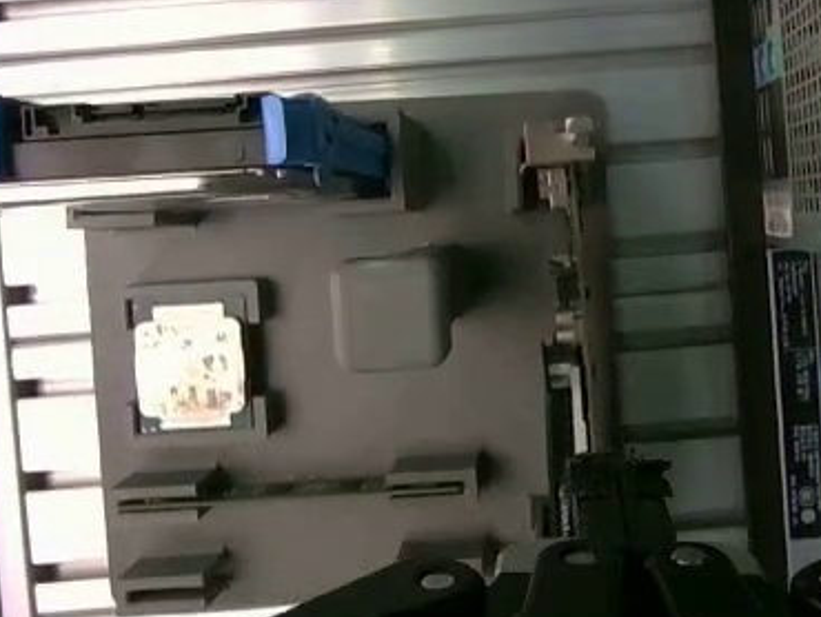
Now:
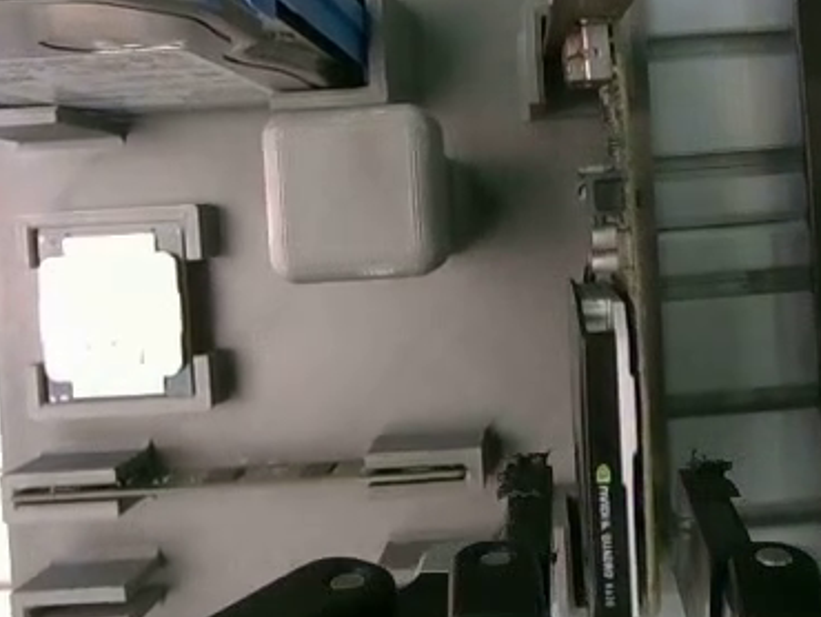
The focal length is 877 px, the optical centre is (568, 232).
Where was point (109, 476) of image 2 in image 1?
[191, 490]
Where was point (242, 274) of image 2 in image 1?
[290, 333]
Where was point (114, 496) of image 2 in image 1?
[194, 505]
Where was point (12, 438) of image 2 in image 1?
[110, 460]
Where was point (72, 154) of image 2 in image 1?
[154, 238]
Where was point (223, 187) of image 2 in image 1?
[276, 266]
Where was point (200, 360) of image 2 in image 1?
[259, 400]
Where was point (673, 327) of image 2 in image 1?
[626, 372]
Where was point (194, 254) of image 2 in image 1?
[254, 318]
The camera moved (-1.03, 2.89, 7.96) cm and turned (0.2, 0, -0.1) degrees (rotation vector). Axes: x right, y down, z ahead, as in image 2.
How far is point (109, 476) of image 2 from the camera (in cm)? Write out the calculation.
Same point in image 1: (191, 490)
Lens distortion: small
Without the rotation = (191, 490) rotated by (-0.2, 0, 0.1) degrees = (190, 493)
Disparity in x = 190 − 109 = 81 px
Pixels from centre = 190 − 568 = -378 px
Depth = (focal length × move right − pixels from centre × move ahead) ÷ disparity = (877 × (-1.03) − (-378) × 7.96) ÷ 81 = (-903.31 − (-3008.88)) ÷ 81 = 2105.57 ÷ 81 = 26.0 cm
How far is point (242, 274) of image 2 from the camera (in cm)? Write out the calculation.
Same point in image 1: (290, 333)
Lens distortion: small
Without the rotation = (290, 333) rotated by (-0.2, 0, 0.1) degrees = (290, 336)
Disparity in y = 336 − 274 = 62 px
Pixels from centre = 336 − 232 = 104 px
Depth = (focal length × move down − pixels from centre × move ahead) ÷ disparity = (877 × 2.89 − 104 × 7.96) ÷ 62 = (2534.53 − 827.84) ÷ 62 = 1706.69 ÷ 62 = 27.5 cm
